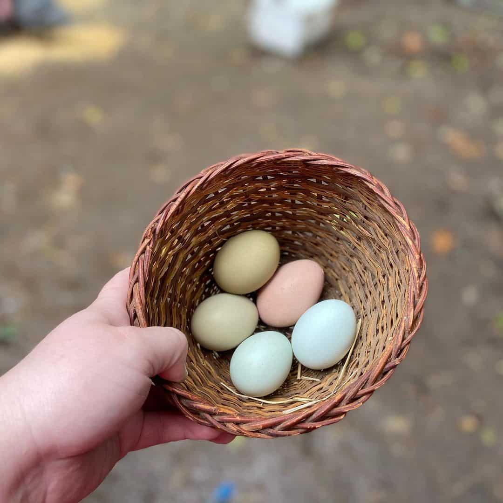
Who's farther from the camera here, the pink-brown egg at (290, 293) or the woven basket rim?
=> pink-brown egg
Determine the physical width of the mint green egg at (261, 363). Use centimetres.
=> 4
I'd like to know the width of the woven basket rim. Use centimetres.
=> 17
Would you mind estimating how wide the pink-brown egg at (290, 293) is? Use centimetres.
=> 3
I'm curious how wide the egg at (324, 334) is. Use centimetres.
=> 4
